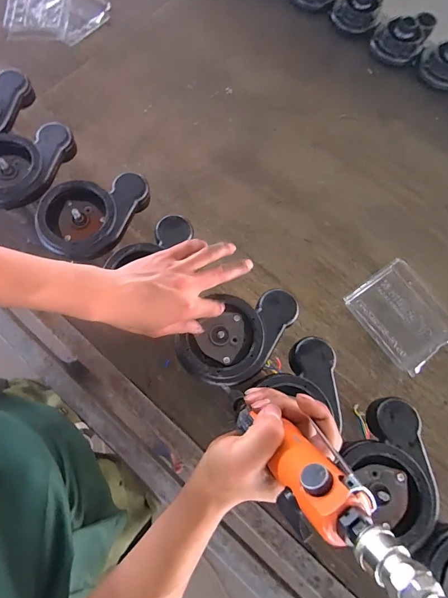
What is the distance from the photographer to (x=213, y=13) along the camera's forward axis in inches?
33.89

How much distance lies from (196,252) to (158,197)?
380 millimetres

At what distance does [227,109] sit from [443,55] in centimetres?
52.6

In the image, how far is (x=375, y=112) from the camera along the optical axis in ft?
2.69

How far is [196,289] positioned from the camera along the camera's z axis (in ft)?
1.23

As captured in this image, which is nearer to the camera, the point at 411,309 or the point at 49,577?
the point at 49,577

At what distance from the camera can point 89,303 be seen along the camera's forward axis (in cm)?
31.8

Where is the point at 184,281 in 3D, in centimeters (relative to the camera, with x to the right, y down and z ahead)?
(-4.4, -1.9, 36.2)

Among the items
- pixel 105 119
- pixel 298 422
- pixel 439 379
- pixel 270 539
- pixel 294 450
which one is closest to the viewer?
pixel 294 450

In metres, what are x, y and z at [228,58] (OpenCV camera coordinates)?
(0.009, -0.585, 0.822)

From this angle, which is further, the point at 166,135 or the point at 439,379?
the point at 166,135

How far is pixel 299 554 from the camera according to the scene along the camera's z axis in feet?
1.78

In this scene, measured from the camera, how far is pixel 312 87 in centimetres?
82.6

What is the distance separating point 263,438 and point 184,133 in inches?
27.34

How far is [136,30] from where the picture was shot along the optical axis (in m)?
0.85

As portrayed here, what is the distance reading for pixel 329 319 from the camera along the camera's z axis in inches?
26.12

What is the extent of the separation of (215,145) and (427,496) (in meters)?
0.70

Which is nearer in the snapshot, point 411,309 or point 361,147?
point 411,309

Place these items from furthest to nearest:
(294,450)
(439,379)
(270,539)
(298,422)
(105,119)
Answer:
(105,119) → (439,379) → (270,539) → (298,422) → (294,450)

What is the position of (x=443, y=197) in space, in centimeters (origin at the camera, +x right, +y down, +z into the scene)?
(48.7, -22.8, 79.0)

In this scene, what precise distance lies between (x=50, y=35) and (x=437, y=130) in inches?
37.21

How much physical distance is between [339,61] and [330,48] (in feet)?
0.17

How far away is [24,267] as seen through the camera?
0.30 meters
